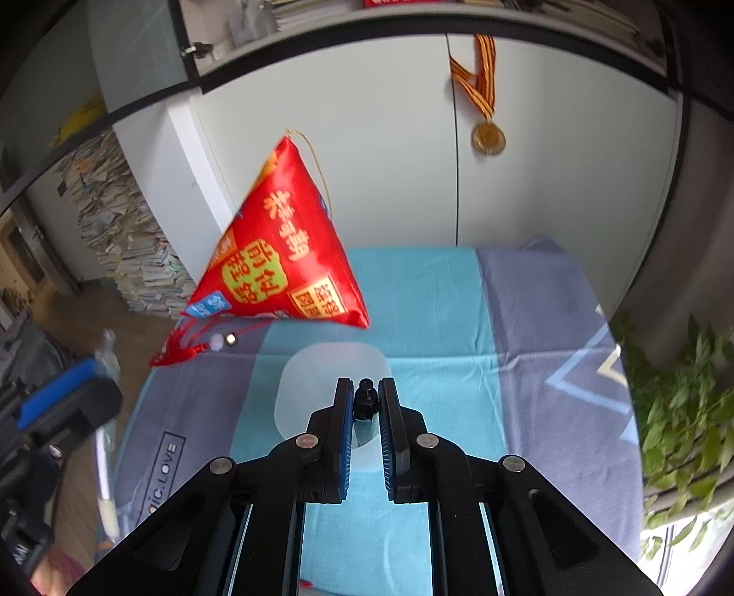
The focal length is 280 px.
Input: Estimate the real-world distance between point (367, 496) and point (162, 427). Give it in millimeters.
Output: 248 millimeters
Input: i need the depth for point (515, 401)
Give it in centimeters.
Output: 22.0 centimeters
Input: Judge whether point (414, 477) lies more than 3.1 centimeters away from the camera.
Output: yes
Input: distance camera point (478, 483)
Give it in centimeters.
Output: 6.3 centimeters
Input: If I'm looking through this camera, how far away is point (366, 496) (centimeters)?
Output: 19.3 centimeters
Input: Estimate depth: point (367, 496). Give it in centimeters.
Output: 19.3 centimeters
